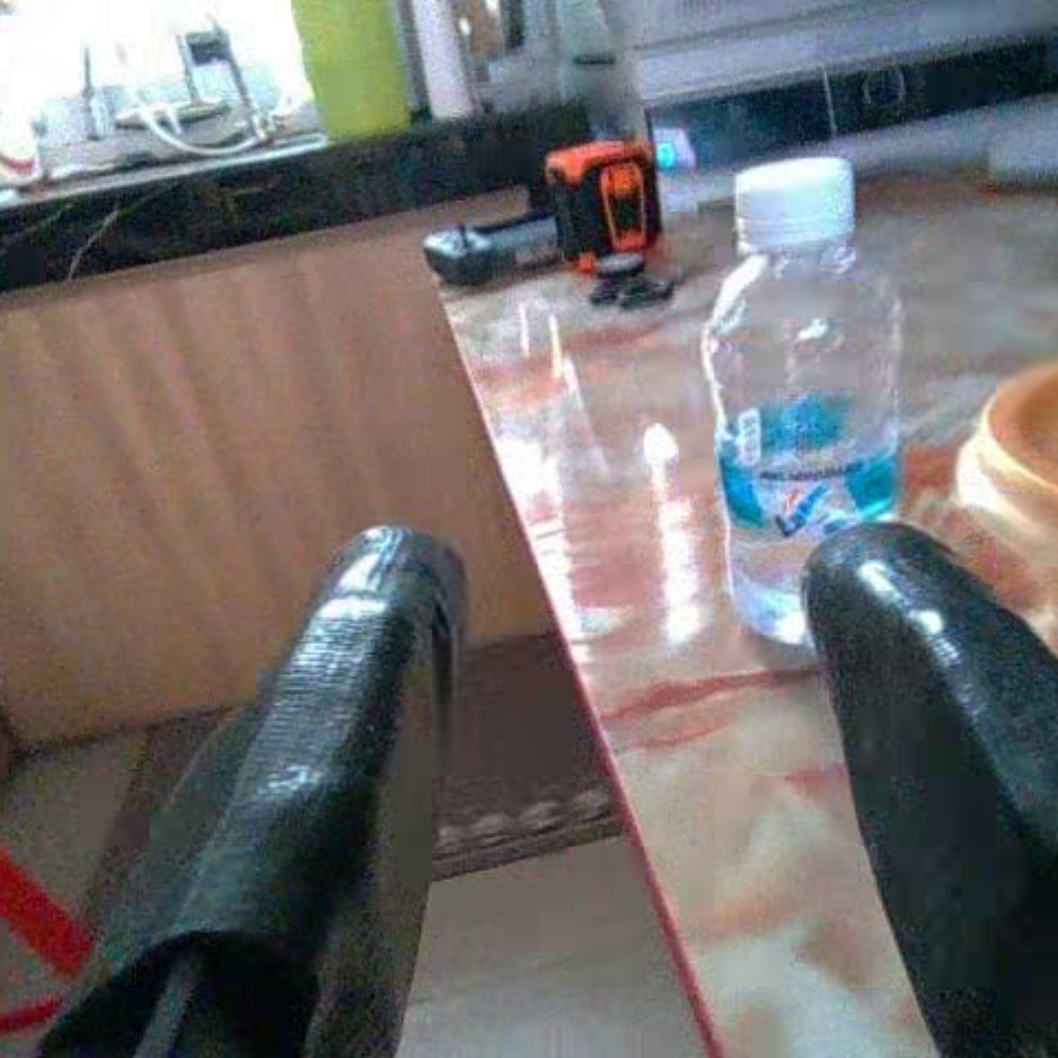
Q1. What does the white cap measure across? Answer in a sentence.
A1. The width across the white cap works out to 1 in.

Q2. how far away is the bottle at pixel column 801, row 342 from the camera in this shot
Answer in a sentence.
A2. The bottle at pixel column 801, row 342 appears at a camera distance of 10 in.

Q3. Report the depth value at the white cap. Answer in a sentence.
A3. Along the camera's viewing axis, the white cap is 9 in out.

